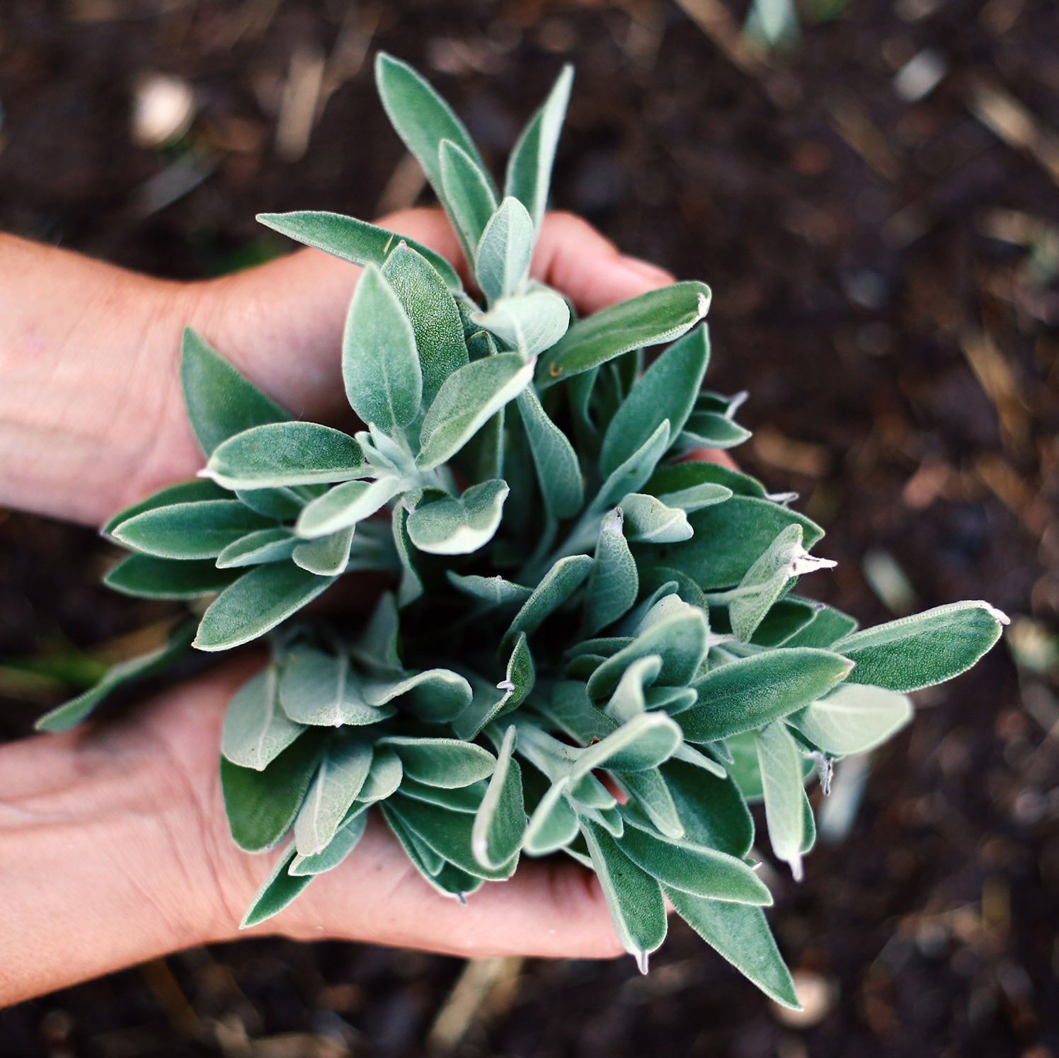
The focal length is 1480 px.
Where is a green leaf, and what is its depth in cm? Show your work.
Pixel: (352, 239)
Opposite edges: (258, 214), (454, 269)
Span in the image = √((454 − 258)² + (269 − 214)²) = 204 px
Actual span ≈ 4.7 cm
Depth = focal length × actual span ÷ span in the image = 1480 × 4.7 ÷ 204 = 34.1 cm
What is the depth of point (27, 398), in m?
0.449
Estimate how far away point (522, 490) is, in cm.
39.0
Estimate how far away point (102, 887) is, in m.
0.420
